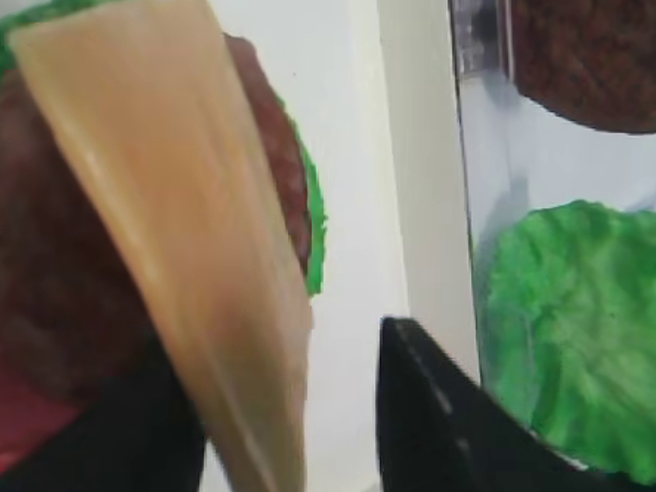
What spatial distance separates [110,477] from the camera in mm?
74

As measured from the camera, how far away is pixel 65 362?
0.440 ft

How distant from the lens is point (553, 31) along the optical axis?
259 millimetres

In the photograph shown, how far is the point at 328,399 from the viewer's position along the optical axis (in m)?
0.26

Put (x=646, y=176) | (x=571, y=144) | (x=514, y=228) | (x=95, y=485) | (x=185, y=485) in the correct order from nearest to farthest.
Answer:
(x=95, y=485)
(x=185, y=485)
(x=514, y=228)
(x=571, y=144)
(x=646, y=176)

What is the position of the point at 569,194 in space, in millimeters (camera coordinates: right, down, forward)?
(110, -24, 338)

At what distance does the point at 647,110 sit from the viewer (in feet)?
0.80

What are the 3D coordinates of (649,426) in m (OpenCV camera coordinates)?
(0.123, 0.068, 0.295)

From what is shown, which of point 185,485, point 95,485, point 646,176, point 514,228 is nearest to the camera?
point 95,485

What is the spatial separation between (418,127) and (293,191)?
88 millimetres

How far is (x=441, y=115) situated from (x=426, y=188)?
2.7 centimetres

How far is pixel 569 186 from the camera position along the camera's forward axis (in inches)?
13.29

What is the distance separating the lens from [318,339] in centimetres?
25.0

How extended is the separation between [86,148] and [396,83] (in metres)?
0.18

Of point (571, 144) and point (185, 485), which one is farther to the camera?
point (571, 144)

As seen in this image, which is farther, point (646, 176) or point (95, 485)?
point (646, 176)

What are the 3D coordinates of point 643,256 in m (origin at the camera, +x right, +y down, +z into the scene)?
(0.114, 0.003, 0.272)

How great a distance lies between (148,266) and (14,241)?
0.158ft

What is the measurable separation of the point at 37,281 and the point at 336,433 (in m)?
0.16

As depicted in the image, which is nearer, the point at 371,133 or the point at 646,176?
the point at 371,133

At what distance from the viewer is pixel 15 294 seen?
0.13m

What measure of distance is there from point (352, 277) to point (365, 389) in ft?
0.14

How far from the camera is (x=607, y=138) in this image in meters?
0.35
